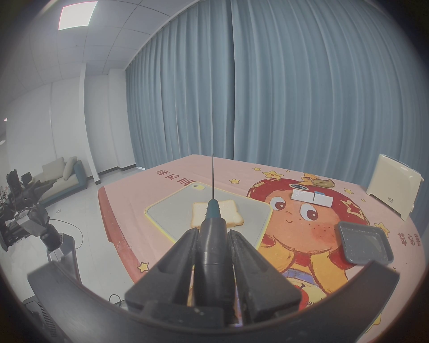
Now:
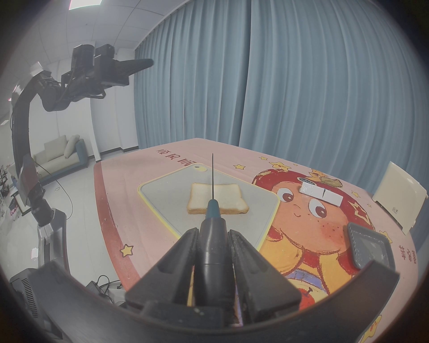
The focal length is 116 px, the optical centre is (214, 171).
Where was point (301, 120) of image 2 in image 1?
[291, 125]
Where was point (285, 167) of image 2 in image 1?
[278, 175]
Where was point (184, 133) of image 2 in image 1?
[179, 149]
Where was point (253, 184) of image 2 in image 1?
[248, 196]
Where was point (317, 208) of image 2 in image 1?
[308, 211]
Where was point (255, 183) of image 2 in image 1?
[249, 196]
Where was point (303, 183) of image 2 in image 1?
[295, 189]
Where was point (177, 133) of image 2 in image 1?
[173, 150]
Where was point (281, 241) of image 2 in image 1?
[274, 246]
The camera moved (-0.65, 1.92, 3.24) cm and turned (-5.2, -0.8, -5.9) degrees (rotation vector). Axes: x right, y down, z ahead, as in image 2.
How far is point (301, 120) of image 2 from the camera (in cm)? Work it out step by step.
In image 1: (291, 125)
Lens distortion: too large to triangulate
Depth by eye ≈ 69.0 cm
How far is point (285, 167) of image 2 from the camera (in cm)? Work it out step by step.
In image 1: (278, 175)
Lens distortion: too large to triangulate
Depth by eye ≈ 38.3 cm
